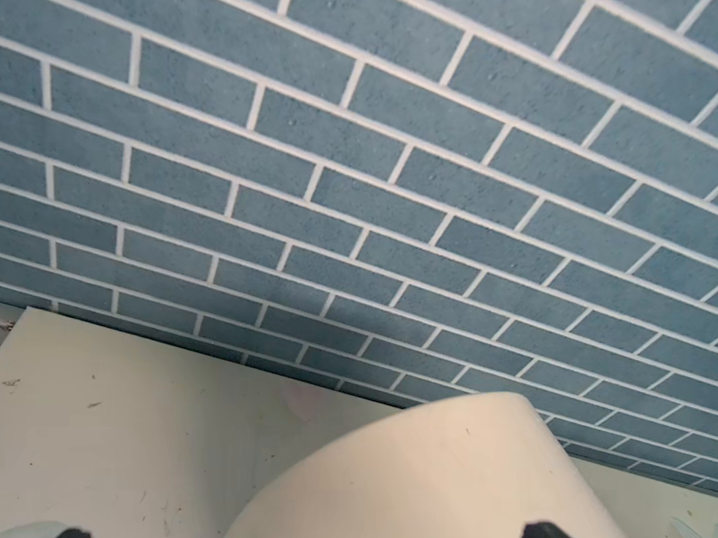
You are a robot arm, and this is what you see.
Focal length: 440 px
Checking: how far is the point at (423, 101) from my camera right now?
[A] 728 mm
[B] 351 mm
[C] 1509 mm
Answer: [B] 351 mm
Checking: how far is the point at (252, 336) from my camera right now?
[A] 885 mm
[B] 286 mm
[C] 162 mm
[D] 503 mm
Answer: [D] 503 mm
Checking: how far is the point at (337, 76) from my camera right now?
[A] 174 mm
[B] 335 mm
Answer: [B] 335 mm
Checking: how far is the point at (675, 32) from my camera right now?
[A] 187 mm
[B] 335 mm
Answer: [B] 335 mm
Checking: how far is the point at (417, 365) from my camera right now?
[A] 541 mm
[B] 309 mm
Answer: [A] 541 mm
Checking: how far is the point at (15, 290) from my camera right now?
[A] 874 mm
[B] 443 mm
Answer: [B] 443 mm
What's the distance from my viewpoint to the point at (40, 398)?
[A] 387 mm
[B] 176 mm
[C] 37 mm
[D] 80 mm
Answer: [A] 387 mm
